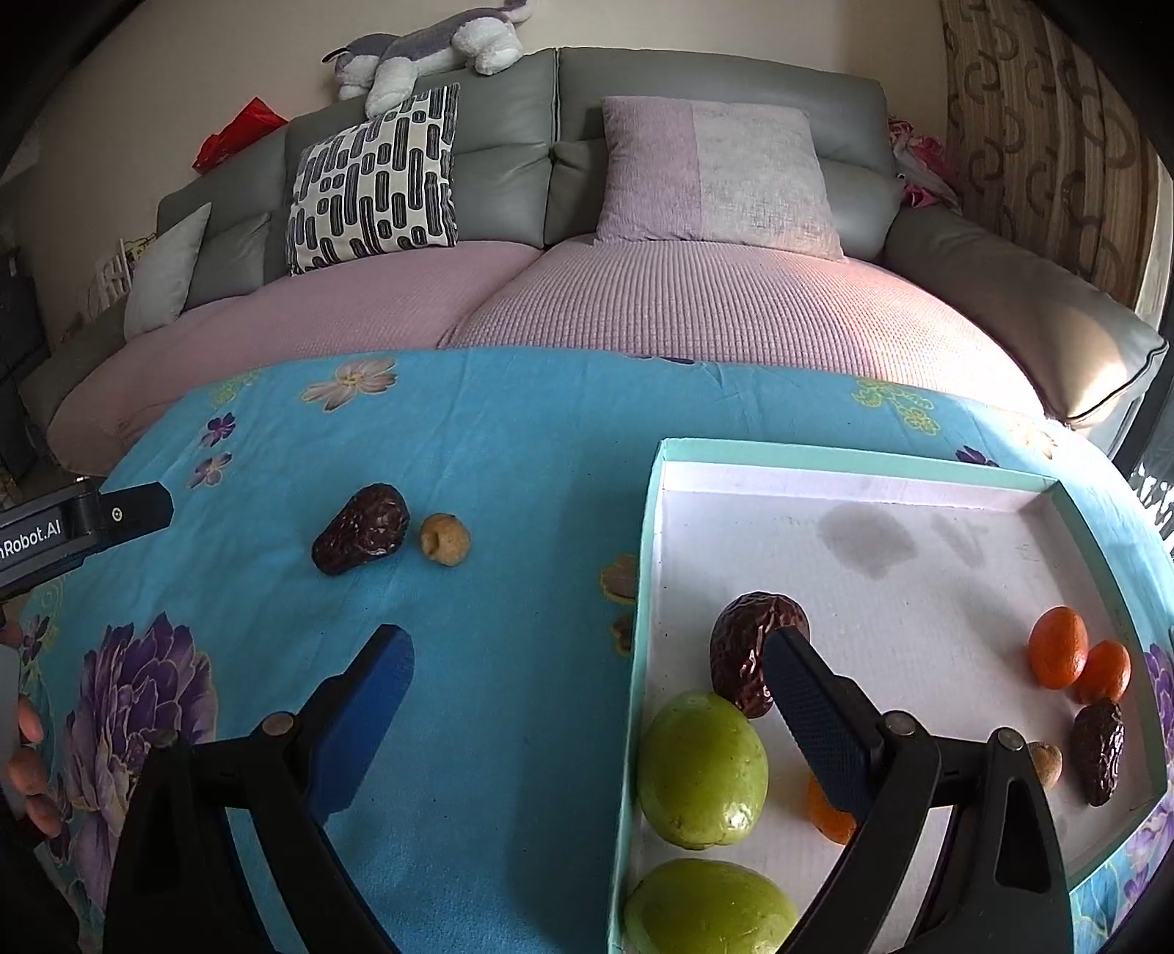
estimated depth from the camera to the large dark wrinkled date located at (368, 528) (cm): 19.0
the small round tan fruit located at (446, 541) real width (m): 0.024
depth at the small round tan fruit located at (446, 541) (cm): 19.3
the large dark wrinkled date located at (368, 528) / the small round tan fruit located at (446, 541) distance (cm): 3.8
